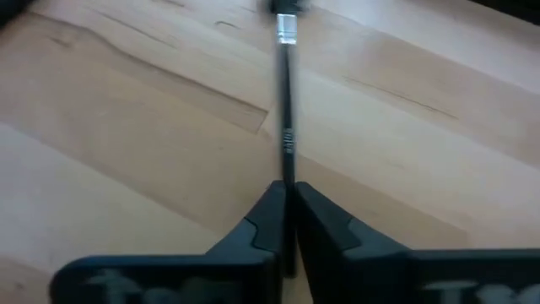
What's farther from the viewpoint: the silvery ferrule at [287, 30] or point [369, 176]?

The silvery ferrule at [287, 30]

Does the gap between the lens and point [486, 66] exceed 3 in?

Yes

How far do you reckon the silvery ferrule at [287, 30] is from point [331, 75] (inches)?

1.2 in

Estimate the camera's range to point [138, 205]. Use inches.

3.9 in

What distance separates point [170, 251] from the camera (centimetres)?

9.4 cm

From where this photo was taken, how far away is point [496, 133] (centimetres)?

12.1 cm

